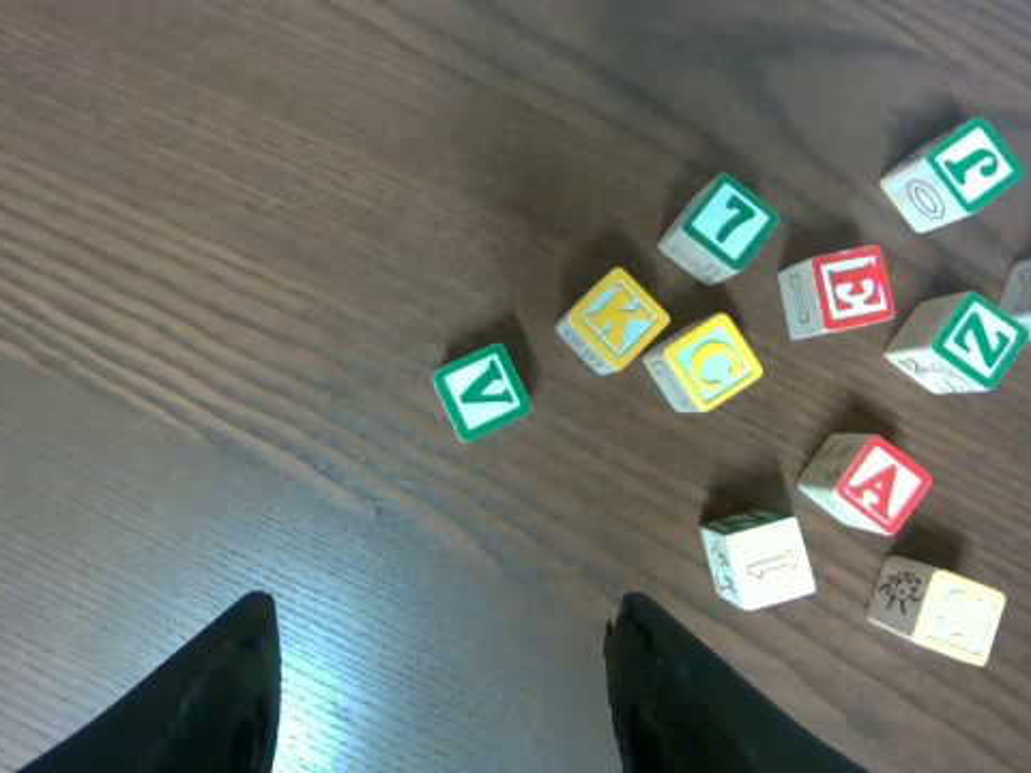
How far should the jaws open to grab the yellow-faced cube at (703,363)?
Probably around 37 millimeters.
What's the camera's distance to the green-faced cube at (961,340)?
Estimated at 271 millimeters.
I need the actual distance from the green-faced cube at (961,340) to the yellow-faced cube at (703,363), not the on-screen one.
Just about 103 millimeters.
